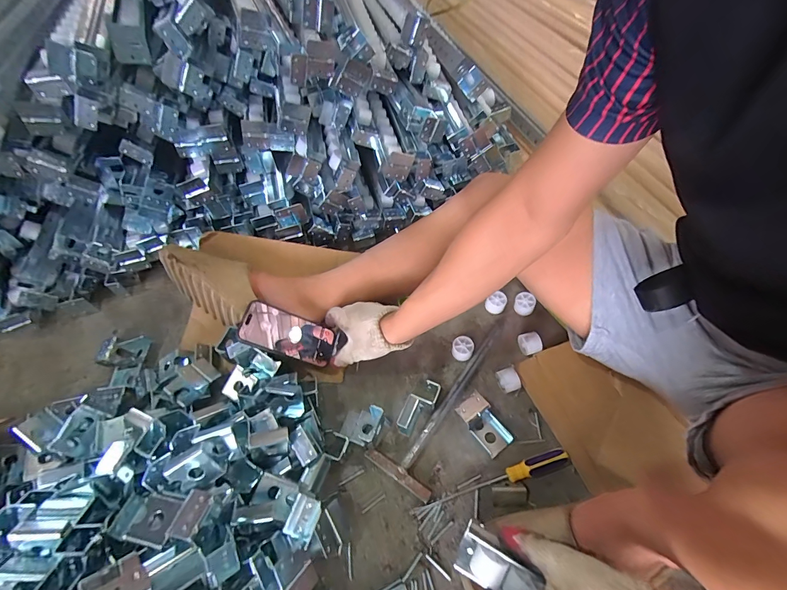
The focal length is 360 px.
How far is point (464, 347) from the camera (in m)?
0.584
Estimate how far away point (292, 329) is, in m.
0.562
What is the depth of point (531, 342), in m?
0.573
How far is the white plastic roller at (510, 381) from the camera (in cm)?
56.0
